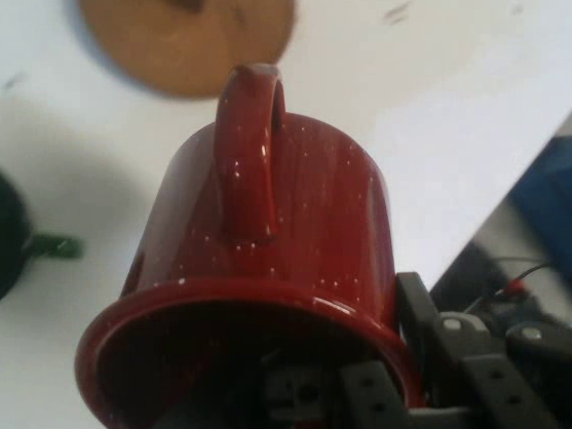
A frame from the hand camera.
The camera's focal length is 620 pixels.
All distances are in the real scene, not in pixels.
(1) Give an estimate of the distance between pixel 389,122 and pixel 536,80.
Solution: ~0.131 meters.
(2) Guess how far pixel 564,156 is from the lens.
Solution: ~0.982 meters.
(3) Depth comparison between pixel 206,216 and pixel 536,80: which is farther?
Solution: Pixel 536,80.
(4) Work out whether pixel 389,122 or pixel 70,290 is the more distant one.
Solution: Pixel 389,122.
